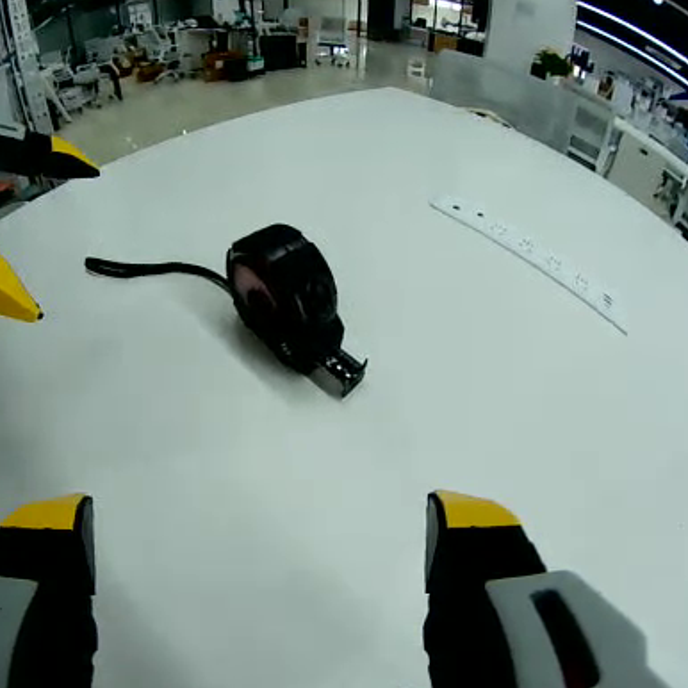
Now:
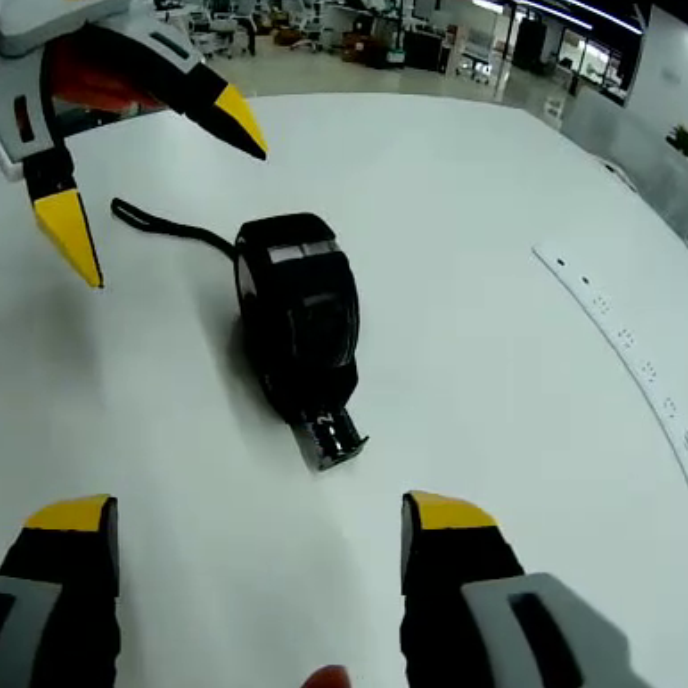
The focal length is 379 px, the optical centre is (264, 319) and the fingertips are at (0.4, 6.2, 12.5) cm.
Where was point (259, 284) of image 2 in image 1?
[265, 279]
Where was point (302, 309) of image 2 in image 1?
[302, 287]
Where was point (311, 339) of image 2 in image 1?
[313, 305]
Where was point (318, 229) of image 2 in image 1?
[290, 232]
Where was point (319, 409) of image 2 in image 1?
[325, 356]
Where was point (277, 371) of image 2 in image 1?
[290, 339]
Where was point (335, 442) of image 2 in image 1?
[345, 373]
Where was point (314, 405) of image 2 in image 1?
[320, 355]
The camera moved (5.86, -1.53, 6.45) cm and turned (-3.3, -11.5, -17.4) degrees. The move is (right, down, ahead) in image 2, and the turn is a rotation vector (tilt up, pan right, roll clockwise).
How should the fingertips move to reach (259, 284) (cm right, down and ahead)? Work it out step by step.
Match in image 1: (265, 279)
Lens distortion: small
Corrected for the turn = (265, 279) rotated by (3.3, 11.5, 17.4) degrees = (357, 270)
Parallax in x = 357 - 259 = 98 px
Pixels from centre = 357 - 264 = 93 px
Depth = (focal length * move right - pixels from centre * move ahead) / parallax = (379 * 5.86 - 93 * 6.45) / 98 = (2220.94 - 599.85) / 98 = 1621.09 / 98 = 16.5 cm
Right of the camera = (x - centre x) * depth / focal length = (259 - 264) * 16.5 / 379 = -0.2 cm
Down from the camera = (y - centre y) * depth / focal length = (284 - 319) * 16.5 / 379 = -1.5 cm
From the fingertips = (right, down, depth) - fingertips = (-0.2, -1.5, 16.5) - (0.4, 6.2, 12.5) = (-0.6, -7.7, 4.0) cm
Between the fingers? no
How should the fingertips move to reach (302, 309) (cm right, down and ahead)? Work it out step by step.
Match in image 1: (302, 287)
Lens distortion: small
Corrected for the turn = (302, 287) rotated by (3.3, 11.5, 17.4) degrees = (393, 289)
Parallax in x = 393 - 302 = 91 px
Pixels from centre = 393 - 264 = 129 px
Depth = (focal length * move right - pixels from centre * move ahead) / parallax = (379 * 5.86 - 129 * 6.45) / 91 = (2220.94 - 832.05) / 91 = 1388.89 / 91 = 15.3 cm
Right of the camera = (x - centre x) * depth / focal length = (302 - 264) * 15.3 / 379 = 1.5 cm
Down from the camera = (y - centre y) * depth / focal length = (309 - 319) * 15.3 / 379 = -0.4 cm
From the fingertips = (right, down, depth) - fingertips = (1.5, -0.4, 15.3) - (0.4, 6.2, 12.5) = (1.1, -6.6, 2.8) cm
Between the fingers? no
